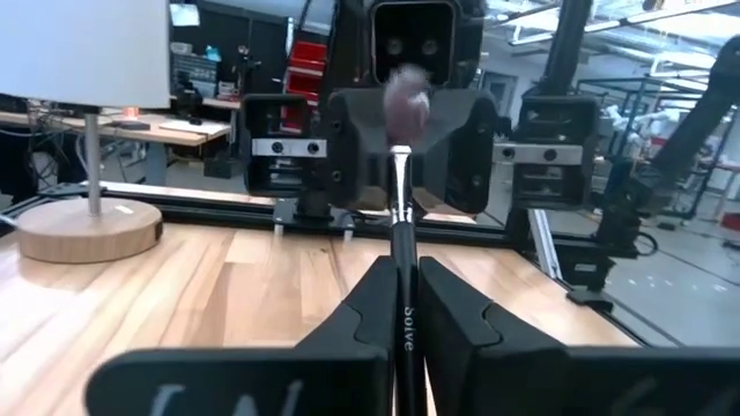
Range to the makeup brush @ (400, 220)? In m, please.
Approximately 0.110 m.
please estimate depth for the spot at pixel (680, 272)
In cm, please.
Approximately 327.0 cm.
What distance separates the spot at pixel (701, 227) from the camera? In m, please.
Approximately 3.969 m.
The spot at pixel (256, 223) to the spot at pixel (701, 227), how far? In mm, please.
Approximately 5022 mm.
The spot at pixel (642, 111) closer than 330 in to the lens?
Yes.
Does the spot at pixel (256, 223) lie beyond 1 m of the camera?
No.
